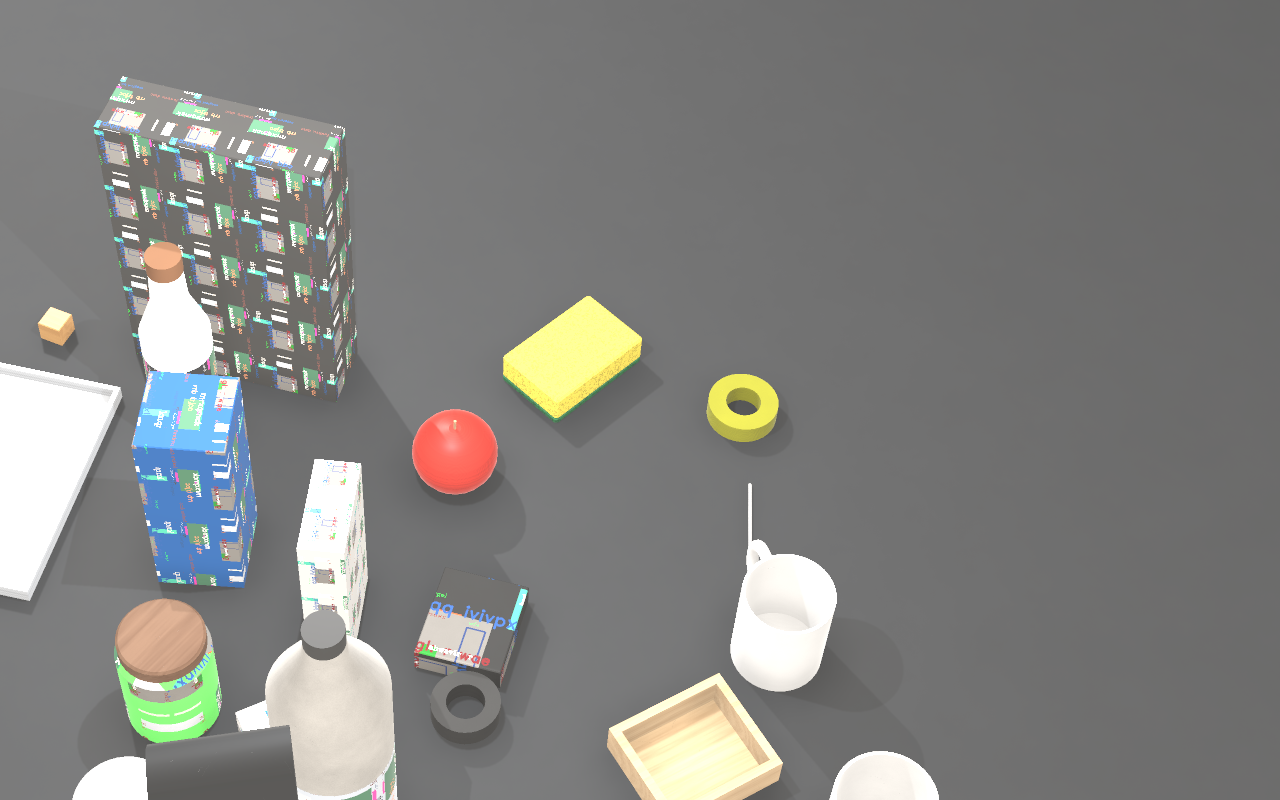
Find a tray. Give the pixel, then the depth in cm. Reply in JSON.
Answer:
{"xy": [695, 747], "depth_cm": 173.9}

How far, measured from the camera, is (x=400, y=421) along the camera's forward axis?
1.924 meters

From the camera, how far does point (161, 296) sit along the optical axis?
5.706 ft

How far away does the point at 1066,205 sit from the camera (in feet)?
7.045

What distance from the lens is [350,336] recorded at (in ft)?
6.318

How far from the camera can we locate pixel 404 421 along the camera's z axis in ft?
6.314

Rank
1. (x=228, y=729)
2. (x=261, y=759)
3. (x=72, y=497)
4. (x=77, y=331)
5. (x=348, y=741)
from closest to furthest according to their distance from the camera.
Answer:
1. (x=261, y=759)
2. (x=348, y=741)
3. (x=228, y=729)
4. (x=72, y=497)
5. (x=77, y=331)

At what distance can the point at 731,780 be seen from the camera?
1693 millimetres

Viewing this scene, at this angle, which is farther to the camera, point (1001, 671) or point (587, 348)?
point (587, 348)

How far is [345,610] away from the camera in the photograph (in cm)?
169.9

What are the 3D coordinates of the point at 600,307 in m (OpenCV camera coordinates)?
(-0.037, -0.086, 1.979)

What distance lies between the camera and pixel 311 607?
66.90 inches

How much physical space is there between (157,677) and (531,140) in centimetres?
75.3

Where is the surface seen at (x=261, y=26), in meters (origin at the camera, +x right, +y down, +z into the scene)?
(-0.396, -0.390, 2.225)

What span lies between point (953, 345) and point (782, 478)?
236mm

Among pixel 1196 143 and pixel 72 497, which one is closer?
pixel 72 497

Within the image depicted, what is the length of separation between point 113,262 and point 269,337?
9.09 inches

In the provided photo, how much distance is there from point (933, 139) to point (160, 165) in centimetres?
83.3
